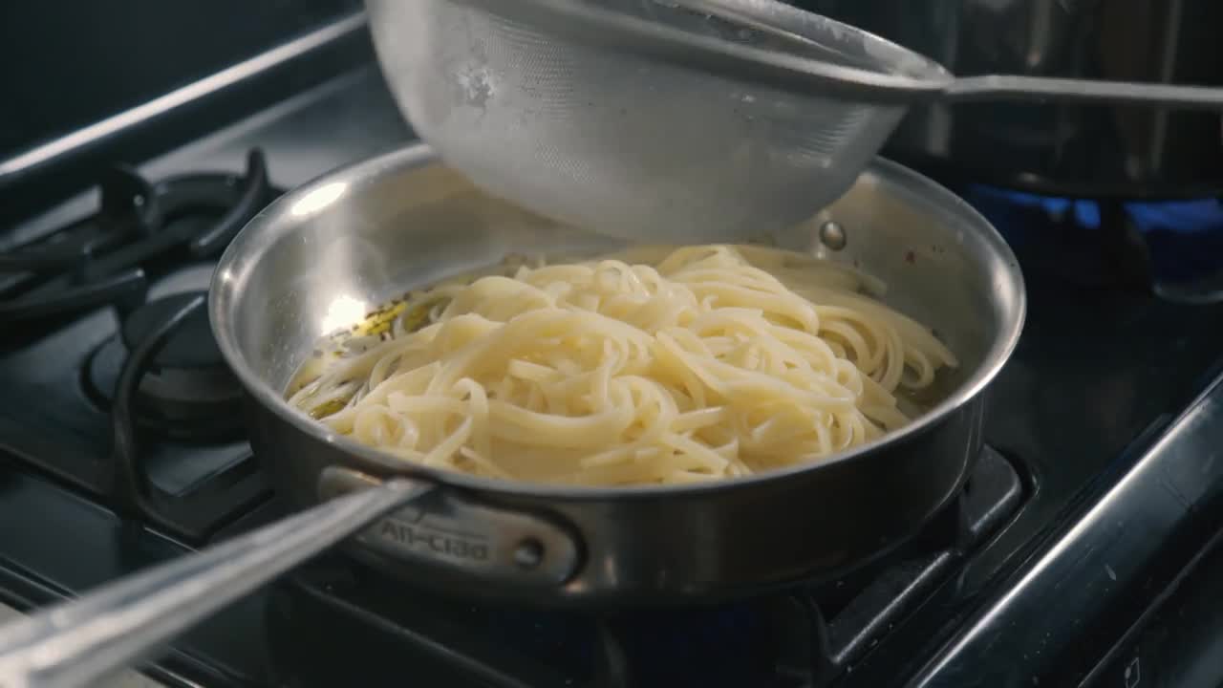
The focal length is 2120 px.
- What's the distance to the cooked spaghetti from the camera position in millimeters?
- 717 millimetres
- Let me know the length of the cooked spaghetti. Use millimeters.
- 229 millimetres
